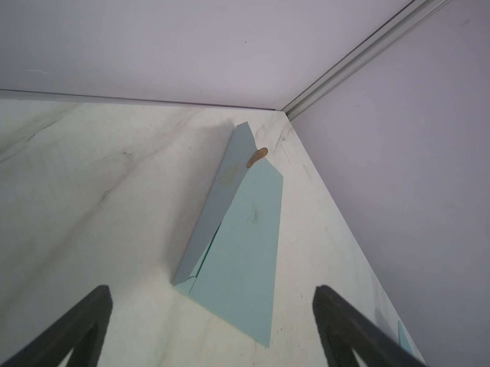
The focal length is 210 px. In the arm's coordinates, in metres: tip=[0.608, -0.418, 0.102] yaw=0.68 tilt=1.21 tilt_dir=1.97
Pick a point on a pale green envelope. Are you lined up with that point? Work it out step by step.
Pale green envelope: at (225, 276)
Where the gripper would land, going straight down: (153, 313)
Offset right in the image: about 0.063 m
Offset up in the image: about 0.032 m
Image right, in the arm's axes = (cos(yaw), sin(yaw)) = (cos(0.68), sin(0.68)) = (0.778, 0.629)
Image up, in the arm's axes = (-sin(yaw), cos(yaw)) = (-0.629, 0.778)
Move = offset right * image right + offset up * image up = 0.063 * (0.778, 0.629) + 0.032 * (-0.629, 0.778) = (0.029, 0.065) m
New position = tip + move = (0.608, -0.418) + (0.029, 0.065) = (0.637, -0.353) m
Length of the move = sqrt(0.029^2 + 0.065^2) = 0.071 m
Lined up (within 0.02 m)? 0.071 >= 0.02, so no
